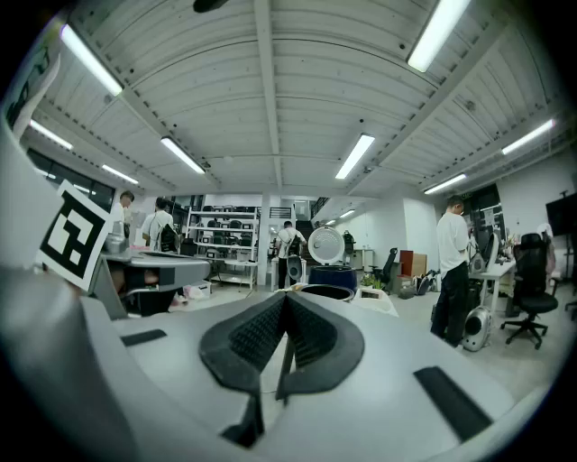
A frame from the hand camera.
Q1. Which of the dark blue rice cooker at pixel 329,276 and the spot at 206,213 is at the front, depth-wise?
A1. dark blue rice cooker at pixel 329,276

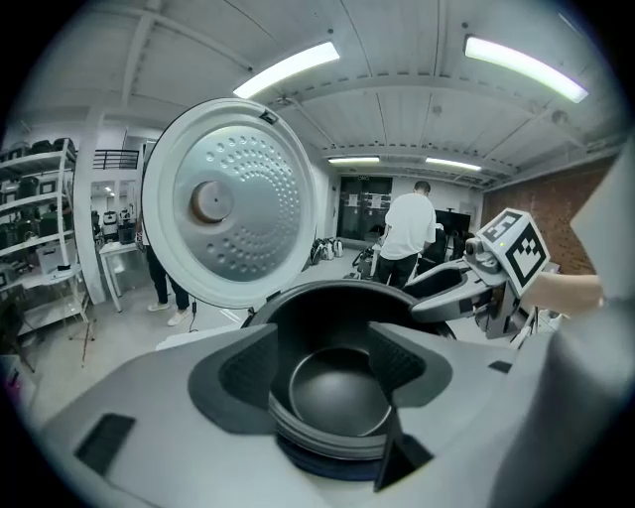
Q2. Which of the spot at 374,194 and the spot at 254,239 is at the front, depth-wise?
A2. spot at 254,239

